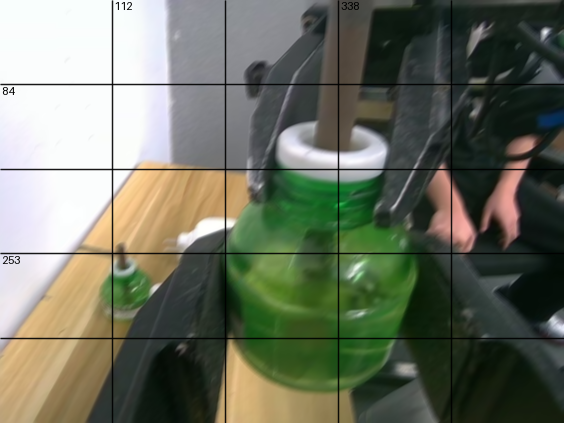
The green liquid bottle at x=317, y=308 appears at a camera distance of 0.066 meters.
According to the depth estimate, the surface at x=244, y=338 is 0.075 meters from the camera.
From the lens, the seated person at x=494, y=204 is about 0.869 meters away.
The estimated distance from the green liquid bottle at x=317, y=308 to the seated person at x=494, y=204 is 0.958 meters.
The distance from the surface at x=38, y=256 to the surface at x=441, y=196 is 0.785 meters.
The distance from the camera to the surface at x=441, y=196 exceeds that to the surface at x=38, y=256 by 0.511 meters.
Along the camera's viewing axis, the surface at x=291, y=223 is 0.068 meters out.
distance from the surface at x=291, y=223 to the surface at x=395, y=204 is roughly 0.021 meters
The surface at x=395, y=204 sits 0.069 meters from the camera.
